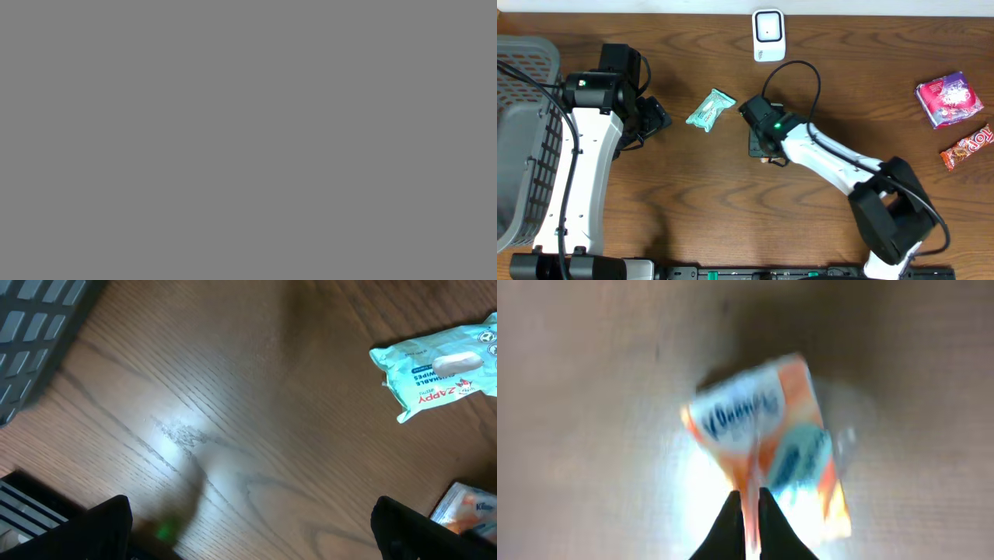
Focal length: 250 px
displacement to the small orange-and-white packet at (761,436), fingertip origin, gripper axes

right: 0.7cm, up: 2.4cm, forward: 1.6cm

